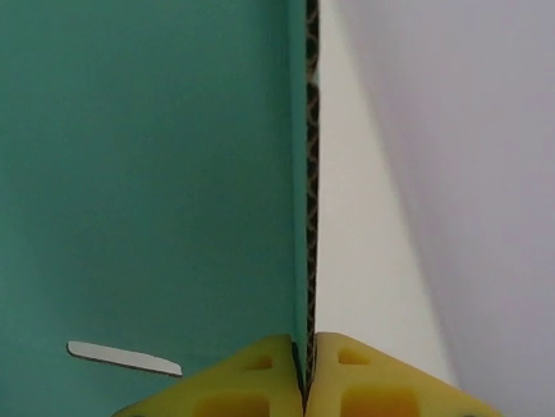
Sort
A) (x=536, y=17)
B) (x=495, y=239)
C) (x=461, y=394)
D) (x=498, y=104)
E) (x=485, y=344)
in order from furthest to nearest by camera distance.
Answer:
(x=485, y=344), (x=495, y=239), (x=498, y=104), (x=536, y=17), (x=461, y=394)

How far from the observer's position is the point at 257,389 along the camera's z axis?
7.3 cm

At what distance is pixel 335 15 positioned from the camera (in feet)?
1.396

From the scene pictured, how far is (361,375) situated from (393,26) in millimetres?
413

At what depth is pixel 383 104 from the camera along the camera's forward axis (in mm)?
469

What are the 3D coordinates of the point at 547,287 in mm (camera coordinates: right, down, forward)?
(261, 76, 475)

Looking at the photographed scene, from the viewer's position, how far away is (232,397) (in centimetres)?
7.4

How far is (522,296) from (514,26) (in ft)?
0.869

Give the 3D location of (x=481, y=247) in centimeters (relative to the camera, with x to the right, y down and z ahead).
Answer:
(20.2, 3.9, 48.9)

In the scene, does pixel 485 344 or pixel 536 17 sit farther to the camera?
pixel 485 344

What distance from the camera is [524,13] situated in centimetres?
37.1

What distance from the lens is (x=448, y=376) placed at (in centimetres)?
56.5

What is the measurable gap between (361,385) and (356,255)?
1.154 ft

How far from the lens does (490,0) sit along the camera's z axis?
0.380 m

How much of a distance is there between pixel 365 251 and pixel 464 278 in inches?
5.80

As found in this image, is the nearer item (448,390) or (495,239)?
(448,390)

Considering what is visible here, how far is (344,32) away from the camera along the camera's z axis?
43.6cm
